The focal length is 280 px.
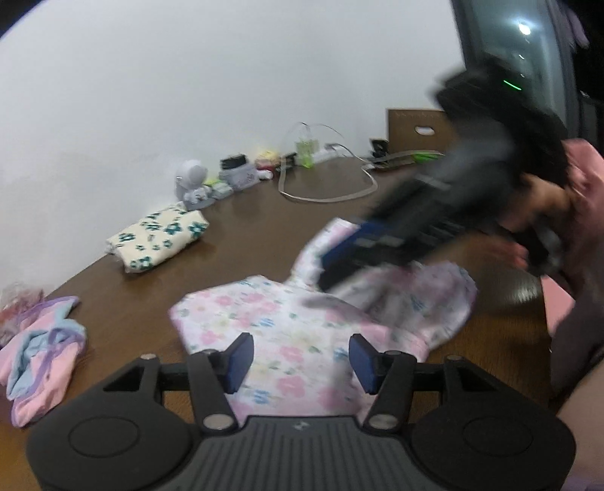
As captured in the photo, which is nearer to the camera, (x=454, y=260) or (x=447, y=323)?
(x=447, y=323)

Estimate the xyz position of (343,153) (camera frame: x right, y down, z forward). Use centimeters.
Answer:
(15.7, -45.5, 99.1)

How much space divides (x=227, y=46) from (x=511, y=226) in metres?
0.943

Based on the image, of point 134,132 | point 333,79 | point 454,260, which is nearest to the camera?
point 454,260

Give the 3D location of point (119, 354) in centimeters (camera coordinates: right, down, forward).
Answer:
(-20.3, 8.9, 25.8)

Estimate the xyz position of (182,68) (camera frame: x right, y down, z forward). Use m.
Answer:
(-0.336, -0.578, 0.587)

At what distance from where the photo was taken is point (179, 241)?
0.450 m

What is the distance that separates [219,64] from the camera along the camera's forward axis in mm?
666

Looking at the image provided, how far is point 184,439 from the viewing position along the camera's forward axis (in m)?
0.051

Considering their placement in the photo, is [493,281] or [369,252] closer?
[369,252]

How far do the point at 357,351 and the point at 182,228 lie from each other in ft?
1.379

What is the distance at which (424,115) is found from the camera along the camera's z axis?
42.53 inches

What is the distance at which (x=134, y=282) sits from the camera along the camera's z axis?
15.82 inches

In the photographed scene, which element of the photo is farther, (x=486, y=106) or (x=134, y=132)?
(x=134, y=132)

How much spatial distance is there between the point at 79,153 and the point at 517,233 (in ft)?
2.515

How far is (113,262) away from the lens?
0.504m

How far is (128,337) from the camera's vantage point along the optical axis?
28.1 centimetres

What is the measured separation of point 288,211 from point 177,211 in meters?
0.212

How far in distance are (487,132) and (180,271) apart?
16.11 inches

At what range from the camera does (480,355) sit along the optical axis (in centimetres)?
18.8

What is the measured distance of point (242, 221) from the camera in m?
0.530

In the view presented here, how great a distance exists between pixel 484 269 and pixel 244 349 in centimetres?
28.2

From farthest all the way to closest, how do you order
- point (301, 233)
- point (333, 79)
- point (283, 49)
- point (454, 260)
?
point (333, 79) → point (283, 49) → point (301, 233) → point (454, 260)
